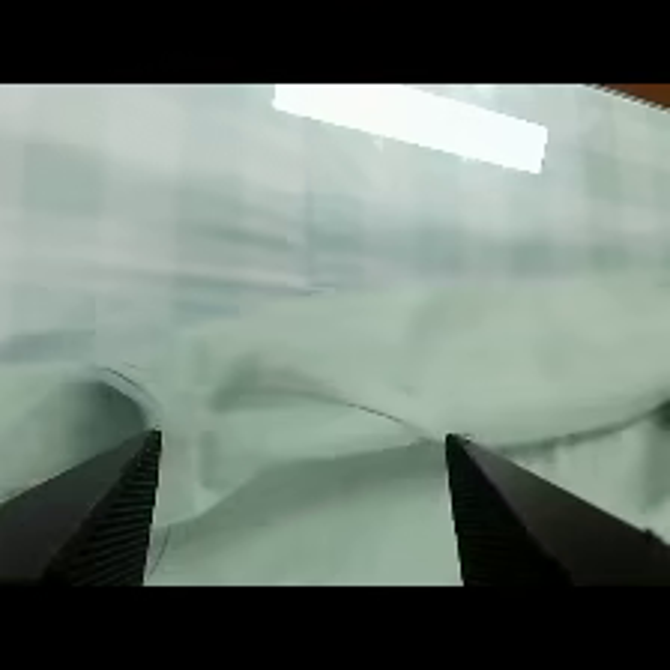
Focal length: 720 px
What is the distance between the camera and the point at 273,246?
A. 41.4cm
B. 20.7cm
A
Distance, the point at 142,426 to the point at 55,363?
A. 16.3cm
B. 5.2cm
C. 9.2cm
B
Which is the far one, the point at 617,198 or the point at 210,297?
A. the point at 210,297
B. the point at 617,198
B
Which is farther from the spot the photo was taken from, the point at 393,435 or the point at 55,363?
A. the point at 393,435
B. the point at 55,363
A
